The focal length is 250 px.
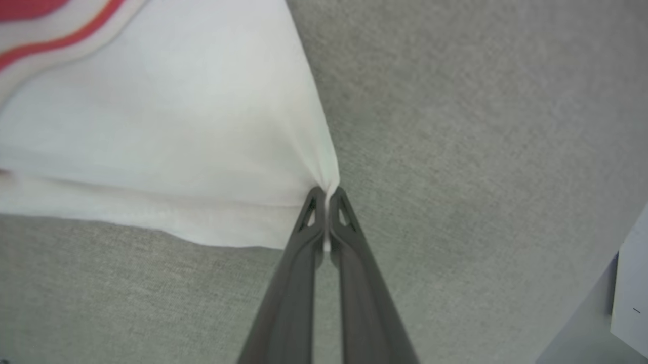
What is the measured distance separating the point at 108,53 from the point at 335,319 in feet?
0.508

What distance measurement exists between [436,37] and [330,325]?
0.499 feet

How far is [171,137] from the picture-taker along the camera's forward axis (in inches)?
3.68

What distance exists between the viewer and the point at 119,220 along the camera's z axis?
0.100 m

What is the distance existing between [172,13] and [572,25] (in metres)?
0.183

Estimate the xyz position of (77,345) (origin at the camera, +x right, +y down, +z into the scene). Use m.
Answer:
(-0.126, 0.085, 0.118)

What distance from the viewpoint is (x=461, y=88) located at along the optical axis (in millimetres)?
113

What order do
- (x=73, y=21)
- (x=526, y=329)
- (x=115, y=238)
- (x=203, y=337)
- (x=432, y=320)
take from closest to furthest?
(x=73, y=21) → (x=115, y=238) → (x=203, y=337) → (x=432, y=320) → (x=526, y=329)

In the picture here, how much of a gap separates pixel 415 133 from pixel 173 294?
5.39 inches

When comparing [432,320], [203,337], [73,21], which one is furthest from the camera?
[432,320]

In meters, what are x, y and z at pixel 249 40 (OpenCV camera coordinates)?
(-0.027, -0.051, 0.089)

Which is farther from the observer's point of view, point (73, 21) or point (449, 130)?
point (449, 130)

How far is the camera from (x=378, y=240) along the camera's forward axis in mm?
126

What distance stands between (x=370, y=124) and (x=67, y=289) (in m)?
0.157

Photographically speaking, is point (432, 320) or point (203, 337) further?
point (432, 320)

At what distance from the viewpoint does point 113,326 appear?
4.60 inches

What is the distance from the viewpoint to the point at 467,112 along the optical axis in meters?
0.117

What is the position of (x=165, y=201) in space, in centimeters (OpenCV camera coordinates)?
(-6.5, 0.9, 10.1)

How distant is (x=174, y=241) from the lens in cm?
10.8

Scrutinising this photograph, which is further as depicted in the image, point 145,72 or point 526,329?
point 526,329

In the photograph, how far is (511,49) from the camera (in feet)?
0.373

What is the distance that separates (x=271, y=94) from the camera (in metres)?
0.096

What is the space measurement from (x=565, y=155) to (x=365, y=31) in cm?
13.8
